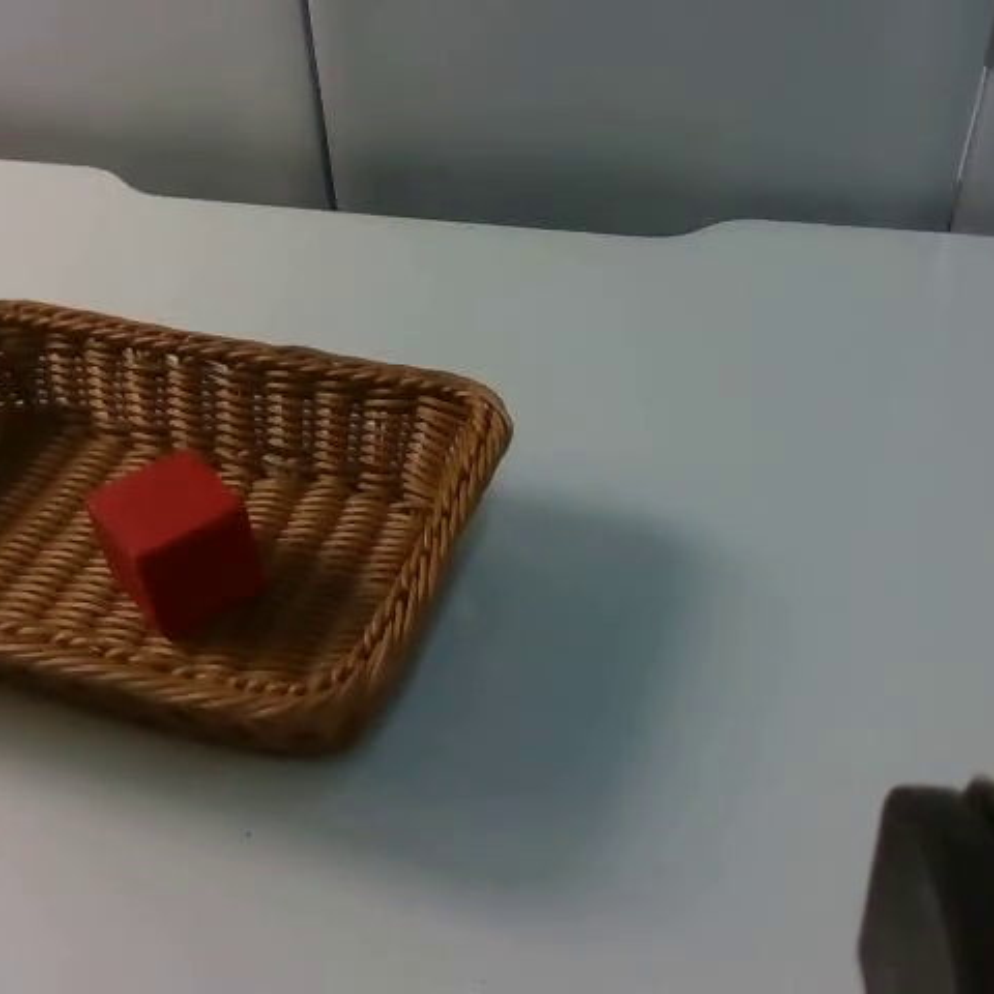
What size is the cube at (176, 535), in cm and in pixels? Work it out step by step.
Real size: about 7.0 cm
Endpoints: (143, 468), (217, 616)
Size in the image = sqrt((217 - 143)^2 + (616 - 468)^2) = 165 px
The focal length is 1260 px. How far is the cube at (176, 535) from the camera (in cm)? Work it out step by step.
Distance = focal length * real size / size in the image = 1260 * 7.0 / 165 = 53.5 cm
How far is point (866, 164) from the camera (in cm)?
78.8
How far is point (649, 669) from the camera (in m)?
0.51
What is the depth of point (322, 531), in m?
0.57
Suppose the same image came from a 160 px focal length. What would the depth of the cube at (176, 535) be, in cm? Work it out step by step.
Distance = focal length * real size / size in the image = 160 * 7.0 / 165 = 6.8 cm
